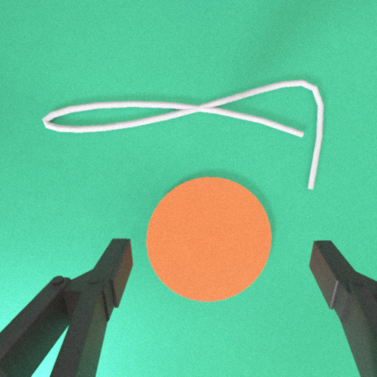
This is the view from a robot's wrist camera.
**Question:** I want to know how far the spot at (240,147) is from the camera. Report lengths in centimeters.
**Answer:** about 23.3 centimeters

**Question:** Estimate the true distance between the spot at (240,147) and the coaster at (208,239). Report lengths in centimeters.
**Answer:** about 7.7 centimeters

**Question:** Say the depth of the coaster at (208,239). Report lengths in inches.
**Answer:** about 9.1 inches

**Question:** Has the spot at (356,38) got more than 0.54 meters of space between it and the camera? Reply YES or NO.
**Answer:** NO

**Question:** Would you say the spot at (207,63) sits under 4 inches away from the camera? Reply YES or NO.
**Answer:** NO

